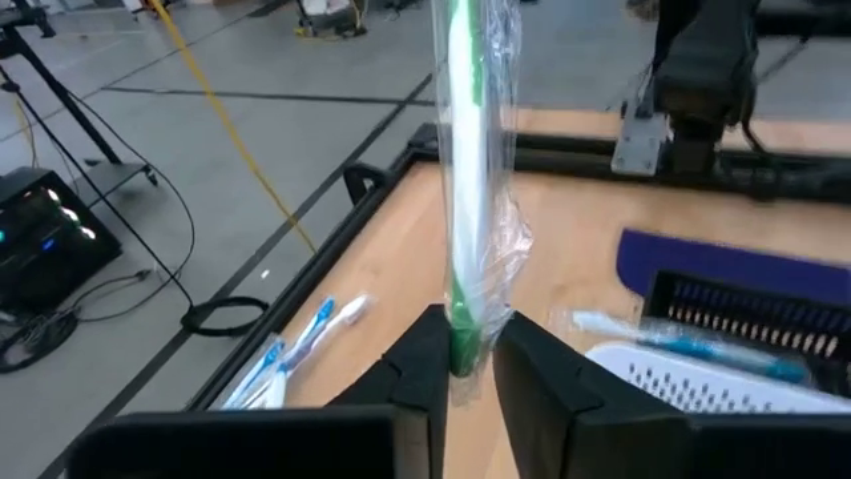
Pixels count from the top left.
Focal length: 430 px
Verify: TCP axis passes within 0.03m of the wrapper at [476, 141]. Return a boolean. false
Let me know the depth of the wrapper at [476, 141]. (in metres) about 0.095m
